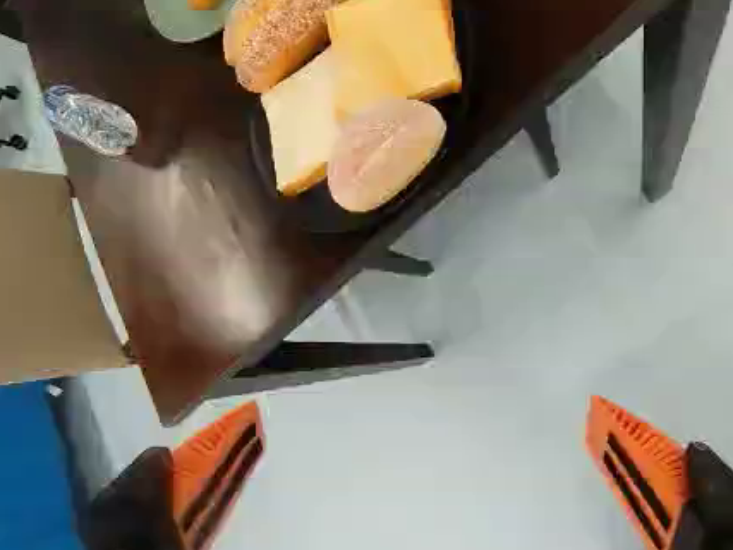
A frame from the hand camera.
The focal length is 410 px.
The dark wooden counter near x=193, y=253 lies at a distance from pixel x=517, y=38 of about 416 mm.
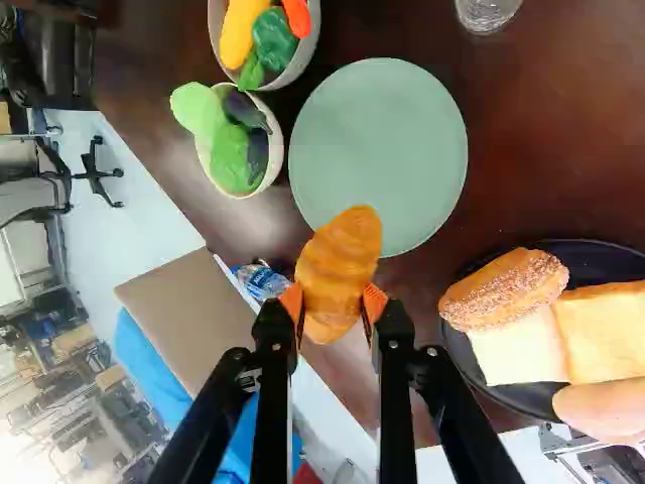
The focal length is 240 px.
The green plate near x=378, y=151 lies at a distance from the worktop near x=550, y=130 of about 184 mm.
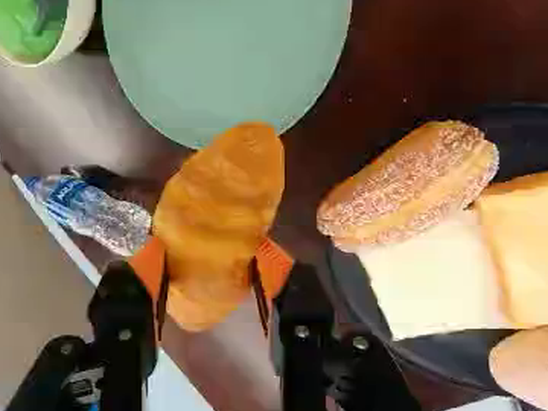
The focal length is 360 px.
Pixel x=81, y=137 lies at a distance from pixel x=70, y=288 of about 457 mm.
